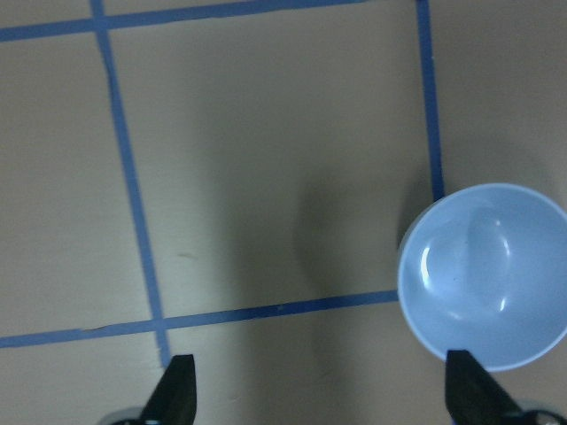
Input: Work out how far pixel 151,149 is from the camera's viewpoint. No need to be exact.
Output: The camera is 0.33 meters from pixel 151,149.
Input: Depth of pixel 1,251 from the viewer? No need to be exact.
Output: About 0.33 meters from the camera.
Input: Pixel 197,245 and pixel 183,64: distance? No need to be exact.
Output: Just about 0.14 meters.
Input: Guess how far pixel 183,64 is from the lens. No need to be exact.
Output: I'd say 0.32 meters.
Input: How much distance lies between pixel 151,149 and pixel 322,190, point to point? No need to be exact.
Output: Best guess: 0.14 meters.
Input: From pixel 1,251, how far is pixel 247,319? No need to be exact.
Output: Close to 0.21 meters.
